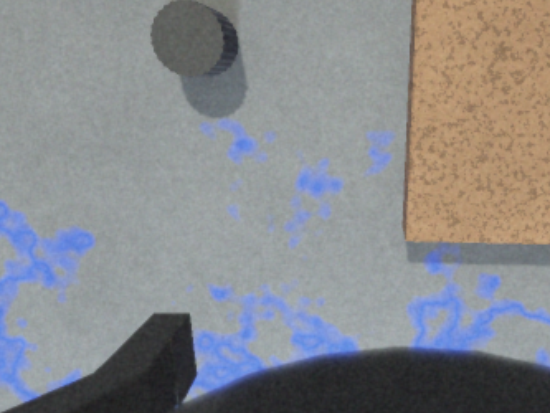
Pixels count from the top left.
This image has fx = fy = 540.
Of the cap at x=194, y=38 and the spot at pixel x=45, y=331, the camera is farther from the spot at pixel x=45, y=331.
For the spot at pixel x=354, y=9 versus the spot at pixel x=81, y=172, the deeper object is the spot at pixel x=81, y=172.
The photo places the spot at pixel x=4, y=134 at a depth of 23 cm.
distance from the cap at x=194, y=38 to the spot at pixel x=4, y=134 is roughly 9 cm
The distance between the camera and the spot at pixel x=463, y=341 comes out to 21 cm.
